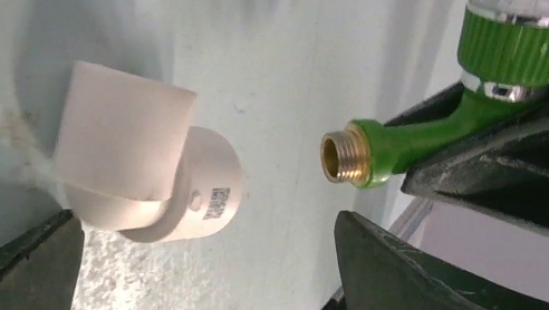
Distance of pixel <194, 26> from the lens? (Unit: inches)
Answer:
6.6 inches.
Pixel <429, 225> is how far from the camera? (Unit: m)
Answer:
0.832 meters.
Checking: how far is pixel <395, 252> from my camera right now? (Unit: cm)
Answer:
11.2 centimeters.
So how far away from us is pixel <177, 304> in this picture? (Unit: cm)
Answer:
22.2 centimeters.
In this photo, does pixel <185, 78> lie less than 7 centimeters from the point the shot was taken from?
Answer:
Nope.
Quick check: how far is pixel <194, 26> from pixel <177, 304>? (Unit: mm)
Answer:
130 millimeters.
